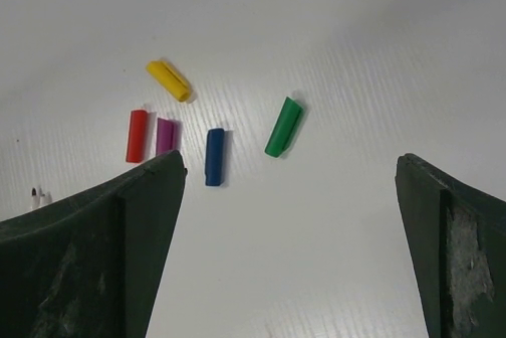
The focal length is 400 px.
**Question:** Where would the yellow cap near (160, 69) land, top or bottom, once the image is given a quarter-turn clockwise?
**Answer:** Top.

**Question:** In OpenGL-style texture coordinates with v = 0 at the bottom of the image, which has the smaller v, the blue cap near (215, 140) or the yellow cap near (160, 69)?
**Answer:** The blue cap.

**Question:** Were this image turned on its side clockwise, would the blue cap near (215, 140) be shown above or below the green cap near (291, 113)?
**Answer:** Above.

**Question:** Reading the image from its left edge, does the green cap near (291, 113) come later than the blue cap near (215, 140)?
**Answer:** Yes.

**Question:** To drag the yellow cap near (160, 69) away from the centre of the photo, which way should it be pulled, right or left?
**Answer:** Left.

